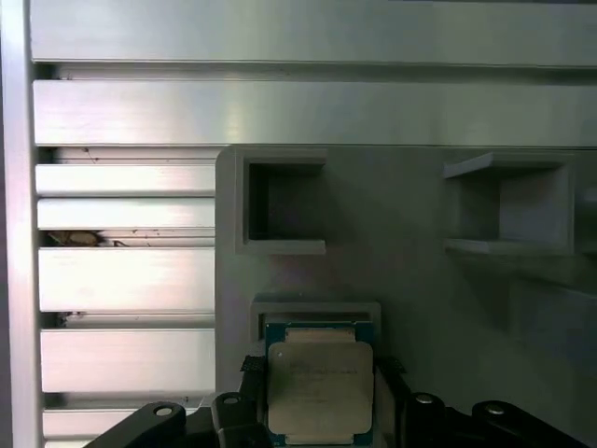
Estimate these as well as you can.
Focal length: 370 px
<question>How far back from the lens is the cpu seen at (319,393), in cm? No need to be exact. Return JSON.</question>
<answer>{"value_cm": 14}</answer>
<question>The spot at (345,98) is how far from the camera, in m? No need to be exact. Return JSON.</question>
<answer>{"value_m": 0.18}</answer>
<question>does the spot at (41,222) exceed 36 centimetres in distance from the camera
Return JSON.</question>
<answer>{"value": false}</answer>
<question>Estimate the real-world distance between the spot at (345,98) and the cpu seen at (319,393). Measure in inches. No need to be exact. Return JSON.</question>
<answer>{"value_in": 5}</answer>
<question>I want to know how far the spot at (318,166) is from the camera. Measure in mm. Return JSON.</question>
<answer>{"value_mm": 143}</answer>
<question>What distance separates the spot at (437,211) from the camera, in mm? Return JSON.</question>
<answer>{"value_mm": 174}</answer>
